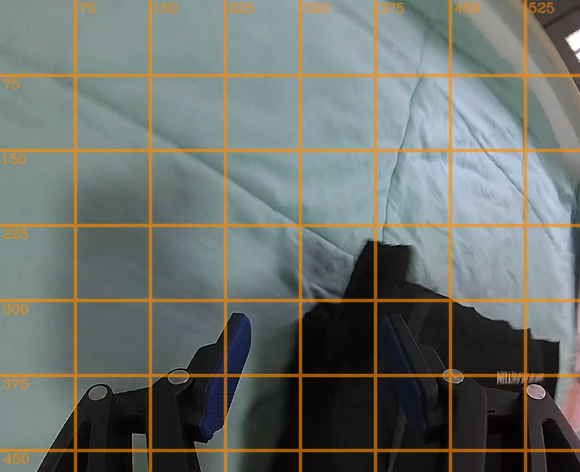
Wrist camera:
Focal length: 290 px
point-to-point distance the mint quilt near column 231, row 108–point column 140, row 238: 12.5 centimeters
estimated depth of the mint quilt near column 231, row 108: 22.4 centimeters
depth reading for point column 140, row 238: 17.7 centimeters
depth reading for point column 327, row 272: 23.0 centimeters
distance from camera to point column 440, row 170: 34.1 centimeters
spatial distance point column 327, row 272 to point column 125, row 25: 29.8 centimeters
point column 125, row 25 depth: 19.2 centimeters
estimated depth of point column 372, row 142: 28.8 centimeters
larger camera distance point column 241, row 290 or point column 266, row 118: point column 266, row 118
